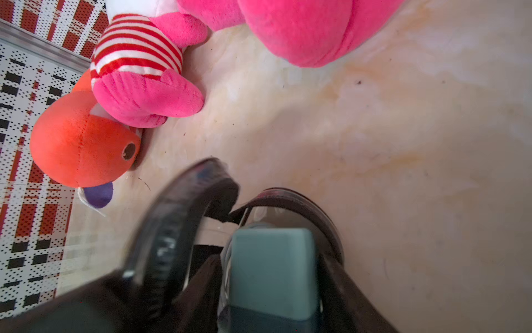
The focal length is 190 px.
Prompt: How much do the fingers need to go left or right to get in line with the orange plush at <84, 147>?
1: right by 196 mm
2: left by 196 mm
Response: 2

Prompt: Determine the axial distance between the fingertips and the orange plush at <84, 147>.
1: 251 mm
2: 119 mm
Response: 2

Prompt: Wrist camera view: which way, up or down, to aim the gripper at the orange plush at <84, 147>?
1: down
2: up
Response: 2

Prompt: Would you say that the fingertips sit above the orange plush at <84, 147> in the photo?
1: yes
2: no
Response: 2

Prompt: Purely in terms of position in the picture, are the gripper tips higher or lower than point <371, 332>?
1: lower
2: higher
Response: 2

